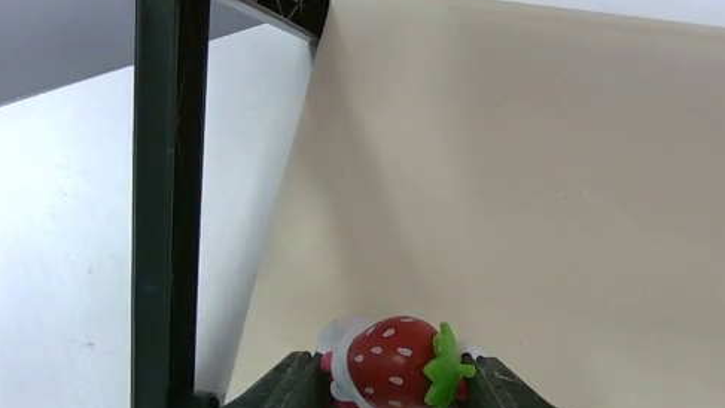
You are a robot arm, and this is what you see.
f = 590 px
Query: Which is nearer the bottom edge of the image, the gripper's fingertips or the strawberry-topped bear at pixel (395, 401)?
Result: the strawberry-topped bear at pixel (395, 401)
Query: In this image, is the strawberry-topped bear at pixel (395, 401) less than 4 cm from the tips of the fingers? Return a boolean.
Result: true
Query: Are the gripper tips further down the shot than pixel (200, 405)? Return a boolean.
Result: false
